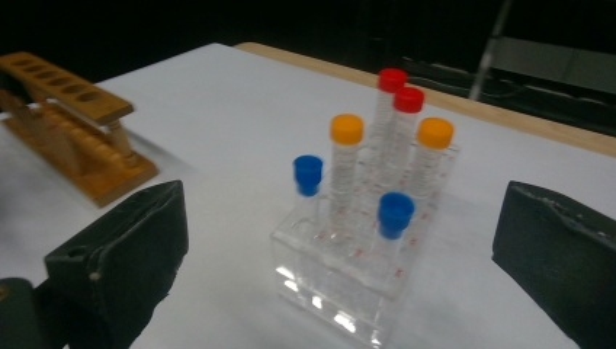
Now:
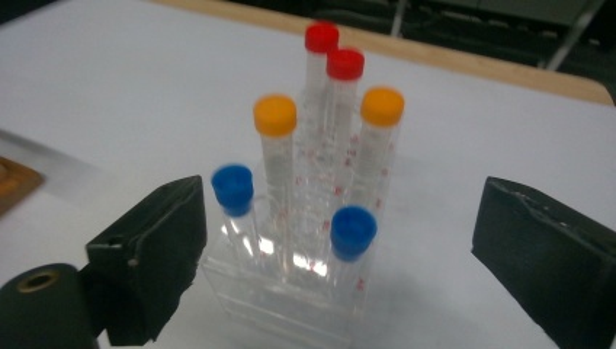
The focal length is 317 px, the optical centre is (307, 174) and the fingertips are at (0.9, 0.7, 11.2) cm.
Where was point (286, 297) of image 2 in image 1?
[335, 270]
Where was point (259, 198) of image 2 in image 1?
[322, 197]
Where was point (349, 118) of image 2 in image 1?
[407, 147]
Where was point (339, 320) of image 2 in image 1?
[376, 298]
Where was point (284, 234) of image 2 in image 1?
[339, 225]
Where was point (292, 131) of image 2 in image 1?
[358, 144]
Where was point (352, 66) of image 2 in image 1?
[413, 100]
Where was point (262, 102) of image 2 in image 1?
[338, 117]
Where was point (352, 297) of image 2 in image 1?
[389, 279]
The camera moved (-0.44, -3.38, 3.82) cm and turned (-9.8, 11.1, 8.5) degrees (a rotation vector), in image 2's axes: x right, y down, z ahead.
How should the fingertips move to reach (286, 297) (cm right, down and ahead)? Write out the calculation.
Match in image 1: (335, 270)
Lens distortion: small
With the camera's turn undone = (335, 270) rotated by (9.8, -11.1, -8.5) degrees = (283, 213)
Disparity in y = 213 − 297 = -84 px
Pixels from centre = 213 − 174 = 39 px
Depth = (focal length × move down − pixels from centre × move ahead) / disparity = (317 × (-3.38) − 39 × 3.82) / (-84) = (-1071.46 − 148.98) / (-84) = -1220.44 / (-84) = 14.5 cm
Right of the camera = (x − centre x) × depth / focal length = (286 − 307) × 14.5 / 317 = -1.0 cm
Down from the camera = (y − centre y) × depth / focal length = (297 − 174) × 14.5 / 317 = 5.6 cm
Offset = (right, down, depth) − fingertips = (-1.0, 5.6, 14.5) − (0.9, 0.7, 11.2) = (-1.9, 4.9, 3.3) cm
Would closing now pinch that exact spot? no
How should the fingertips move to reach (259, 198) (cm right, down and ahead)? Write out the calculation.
Match in image 1: (322, 197)
Lens distortion: small
With the camera's turn undone = (322, 197) rotated by (9.8, -11.1, -8.5) degrees = (259, 145)
Disparity in y = 145 − 198 = -53 px
Pixels from centre = 145 − 174 = -29 px
Depth = (focal length × move down − pixels from centre × move ahead) / disparity = (317 × (-3.38) − (-29) × 3.82) / (-53) = (-1071.46 − (-110.78)) / (-53) = -960.68 / (-53) = 18.1 cm
Right of the camera = (x − centre x) × depth / focal length = (259 − 307) × 18.1 / 317 = -2.7 cm
Down from the camera = (y − centre y) × depth / focal length = (198 − 174) × 18.1 / 317 = 1.4 cm
Offset = (right, down, depth) − fingertips = (-2.7, 1.4, 18.1) − (0.9, 0.7, 11.2) = (-3.6, 0.7, 6.9) cm
Would closing now pinch that exact spot? no
